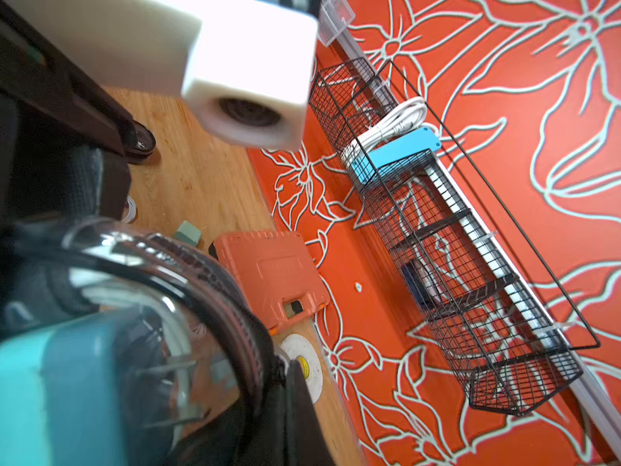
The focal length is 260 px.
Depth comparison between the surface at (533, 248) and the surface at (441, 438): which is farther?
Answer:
Comparing the surface at (441, 438) and the surface at (533, 248), the more distant object is the surface at (441, 438).
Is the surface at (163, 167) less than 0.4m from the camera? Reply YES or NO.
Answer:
NO
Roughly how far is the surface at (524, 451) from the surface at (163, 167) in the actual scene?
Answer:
The surface at (163, 167) lies at a distance from the surface at (524, 451) of about 0.817m.
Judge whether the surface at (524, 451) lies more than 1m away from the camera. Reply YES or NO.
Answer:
NO
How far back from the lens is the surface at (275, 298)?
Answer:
From the viewpoint of this photo, the surface at (275, 298) is 0.494m away.
